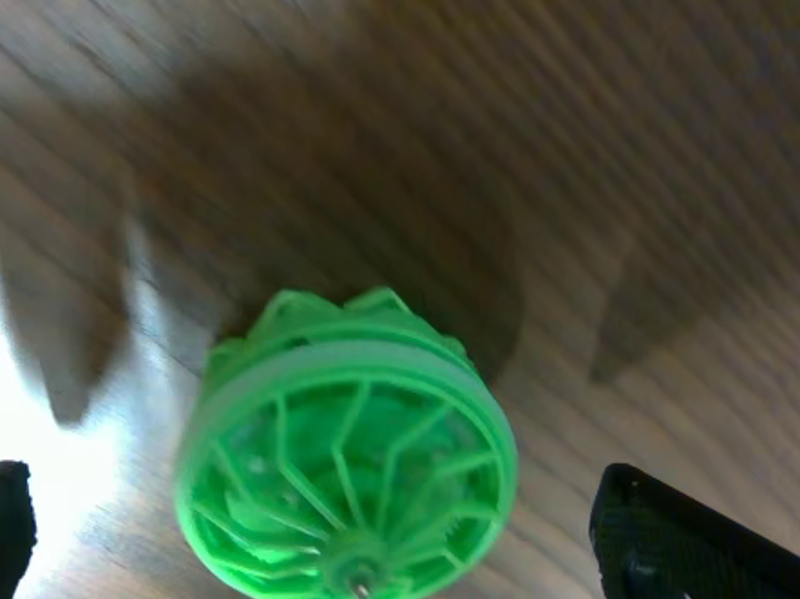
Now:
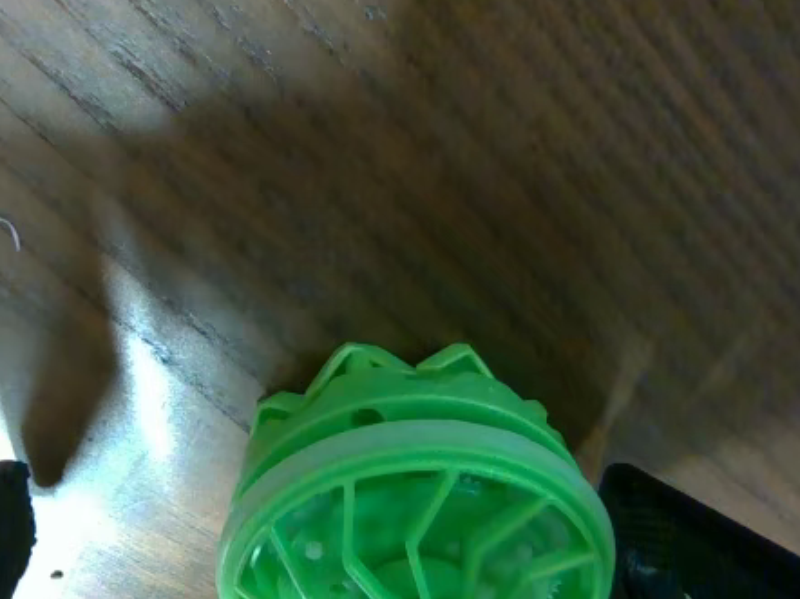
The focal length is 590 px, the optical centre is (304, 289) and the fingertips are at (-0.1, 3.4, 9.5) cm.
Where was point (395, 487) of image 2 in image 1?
[323, 403]
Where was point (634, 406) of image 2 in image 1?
[540, 340]
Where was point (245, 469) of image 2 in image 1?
[196, 407]
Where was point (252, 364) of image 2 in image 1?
[201, 315]
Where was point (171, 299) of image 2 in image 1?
[127, 256]
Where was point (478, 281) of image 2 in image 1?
[394, 230]
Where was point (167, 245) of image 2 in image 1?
[126, 206]
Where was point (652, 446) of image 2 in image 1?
[559, 376]
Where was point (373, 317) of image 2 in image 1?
[305, 267]
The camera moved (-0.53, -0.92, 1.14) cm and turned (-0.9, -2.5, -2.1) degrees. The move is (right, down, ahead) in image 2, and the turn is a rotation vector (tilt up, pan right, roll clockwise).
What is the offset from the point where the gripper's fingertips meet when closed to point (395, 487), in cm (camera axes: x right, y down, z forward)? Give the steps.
Same point in image 1: (323, 403)
Lens distortion: small
Corrected for the turn = (323, 403) rotated by (0.9, 2.5, 2.1) degrees = (345, 395)
Shift in y = 395 − 487 = -92 px
Pixels from centre = 395 − 289 = 106 px
Depth = (focal length × move down − pixels from centre × move ahead) ÷ shift = (590 × (-0.92) − 106 × 1.14) ÷ (-92) = (-542.8 − 120.84) ÷ (-92) = -663.64 ÷ (-92) = 7.2 cm
Right of the camera = (x − centre x) × depth ÷ focal length = (395 − 304) × 7.2 ÷ 590 = 1.1 cm
Down from the camera = (y − centre y) × depth ÷ focal length = (487 − 289) × 7.2 ÷ 590 = 2.4 cm
Offset = (right, down, depth) − fingertips = (1.1, 2.4, 7.2) − (-0.1, 3.4, 9.5) = (1.2, -1.0, -2.3) cm
Between the fingers? no
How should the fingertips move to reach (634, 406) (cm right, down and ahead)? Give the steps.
Same point in image 1: (540, 340)
Lens distortion: small
Corrected for the turn = (540, 340) rotated by (0.9, 2.5, 2.1) degrees = (568, 341)
Shift in x = 568 − 634 = -66 px
Pixels from centre = 568 − 304 = 264 px
Depth = (focal length × move right − pixels from centre × move ahead) ÷ shift = (590 × (-0.53) − 264 × 1.14) ÷ (-66) = (-312.7 − 300.96) ÷ (-66) = -613.66 ÷ (-66) = 9.3 cm
Right of the camera = (x − centre x) × depth ÷ focal length = (634 − 304) × 9.3 ÷ 590 = 5.2 cm
Down from the camera = (y − centre y) × depth ÷ focal length = (406 − 289) × 9.3 ÷ 590 = 1.8 cm
Offset = (right, down, depth) − fingertips = (5.2, 1.8, 9.3) − (-0.1, 3.4, 9.5) = (5.3, -1.6, -0.2) cm
Between the fingers? no
